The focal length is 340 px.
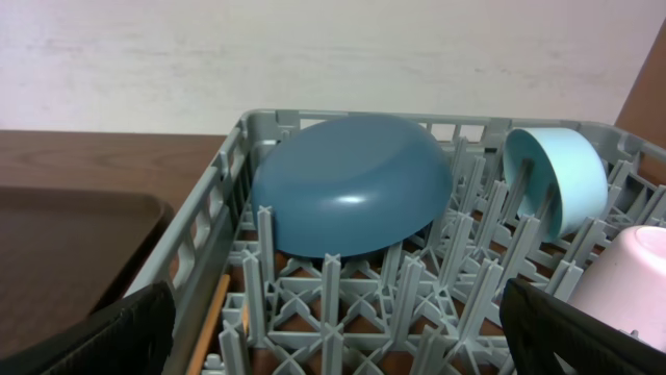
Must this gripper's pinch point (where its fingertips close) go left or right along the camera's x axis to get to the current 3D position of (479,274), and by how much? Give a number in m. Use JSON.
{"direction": "right", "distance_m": 0.102}

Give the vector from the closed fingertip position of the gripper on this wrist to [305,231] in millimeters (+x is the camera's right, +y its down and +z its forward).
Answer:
(-19, 1, 169)

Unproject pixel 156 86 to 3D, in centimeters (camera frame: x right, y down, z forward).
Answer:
(-28.9, -16.5, 56.1)

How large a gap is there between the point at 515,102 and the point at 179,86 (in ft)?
1.907

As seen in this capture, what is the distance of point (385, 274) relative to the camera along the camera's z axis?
293 mm

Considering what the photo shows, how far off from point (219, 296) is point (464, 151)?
1.126 feet

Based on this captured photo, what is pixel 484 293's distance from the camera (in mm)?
226

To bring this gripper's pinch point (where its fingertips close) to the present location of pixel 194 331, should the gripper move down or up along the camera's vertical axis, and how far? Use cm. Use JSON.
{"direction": "down", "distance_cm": 6.9}

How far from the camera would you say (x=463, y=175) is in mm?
461

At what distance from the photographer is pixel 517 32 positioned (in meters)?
0.536

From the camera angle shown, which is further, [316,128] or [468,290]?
[316,128]

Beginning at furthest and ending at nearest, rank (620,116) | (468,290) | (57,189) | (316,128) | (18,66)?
1. (620,116)
2. (18,66)
3. (57,189)
4. (316,128)
5. (468,290)

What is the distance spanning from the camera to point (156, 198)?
423mm

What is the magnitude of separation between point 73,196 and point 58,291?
6.69 inches

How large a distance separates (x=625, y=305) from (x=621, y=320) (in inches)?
0.44

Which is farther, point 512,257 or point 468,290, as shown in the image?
point 468,290

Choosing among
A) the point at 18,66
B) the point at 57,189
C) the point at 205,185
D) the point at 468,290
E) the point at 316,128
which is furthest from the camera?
the point at 18,66

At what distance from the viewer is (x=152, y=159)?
1.708 feet

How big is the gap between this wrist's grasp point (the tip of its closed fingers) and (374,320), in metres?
0.196

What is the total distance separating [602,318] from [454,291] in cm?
10.3

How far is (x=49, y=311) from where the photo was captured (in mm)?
279

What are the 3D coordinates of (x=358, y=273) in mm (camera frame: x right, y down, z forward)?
(27, 83, 322)

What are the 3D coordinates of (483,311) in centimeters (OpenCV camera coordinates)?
(10.8, 8.9, 23.7)

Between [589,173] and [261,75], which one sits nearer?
[589,173]

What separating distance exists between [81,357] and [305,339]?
0.210 meters

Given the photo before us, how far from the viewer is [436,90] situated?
1.897ft

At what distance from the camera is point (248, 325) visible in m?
0.257
